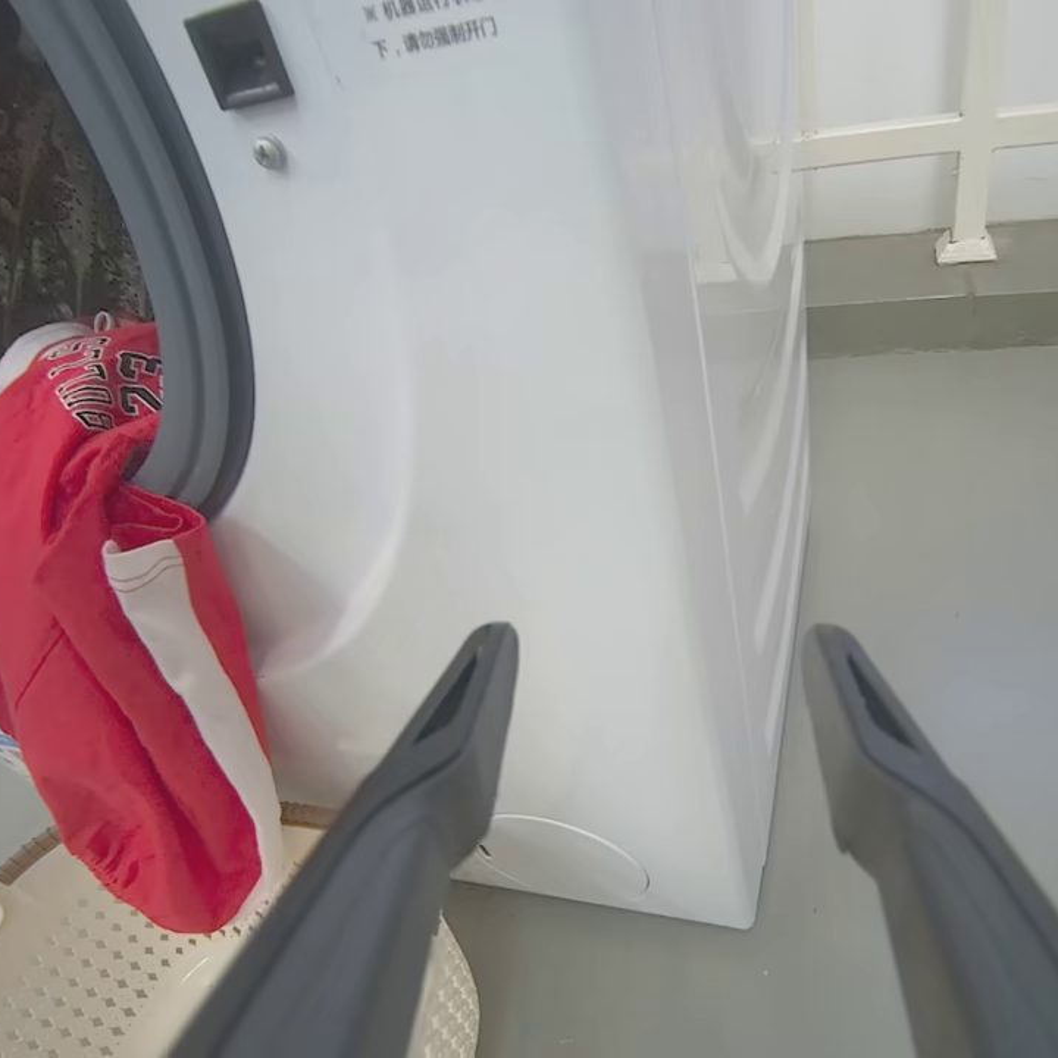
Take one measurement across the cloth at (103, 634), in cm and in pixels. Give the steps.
Actual size: about 29.5 cm
Endpoints: (17, 342), (191, 930)
Size in the image = sqrt((191 - 17)^2 + (930 - 342)^2) = 613 px
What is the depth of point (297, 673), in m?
0.318
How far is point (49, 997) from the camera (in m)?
0.396
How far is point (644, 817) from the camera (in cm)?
32.7
